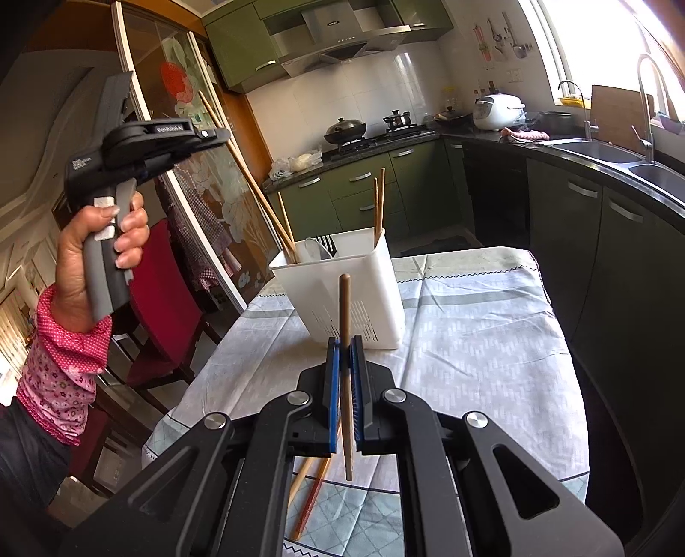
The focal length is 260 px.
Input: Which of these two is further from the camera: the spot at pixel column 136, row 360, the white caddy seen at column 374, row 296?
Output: The spot at pixel column 136, row 360.
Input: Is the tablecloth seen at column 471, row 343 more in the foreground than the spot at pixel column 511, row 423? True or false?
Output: False.
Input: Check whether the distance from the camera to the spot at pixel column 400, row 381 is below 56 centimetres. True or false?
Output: True.
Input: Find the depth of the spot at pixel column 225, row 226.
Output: 115.4 centimetres.
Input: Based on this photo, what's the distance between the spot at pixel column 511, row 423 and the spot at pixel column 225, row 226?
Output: 126.6 centimetres.
